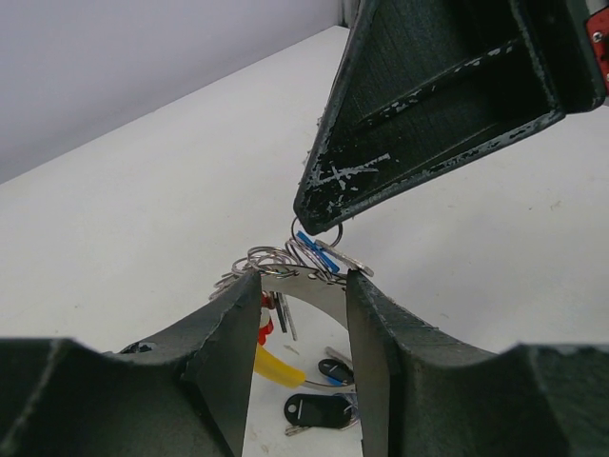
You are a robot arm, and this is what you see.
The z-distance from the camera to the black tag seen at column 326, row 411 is 26.3 cm.
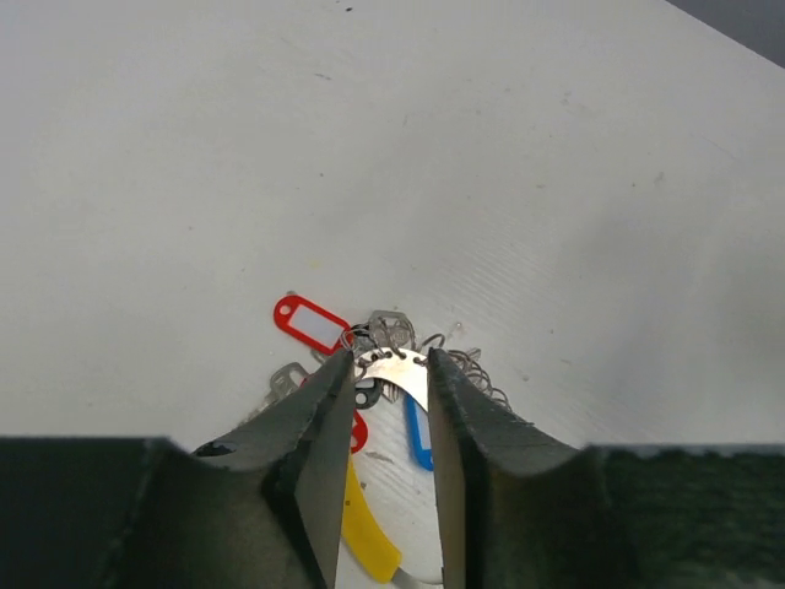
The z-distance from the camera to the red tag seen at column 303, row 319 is 27.8 cm.
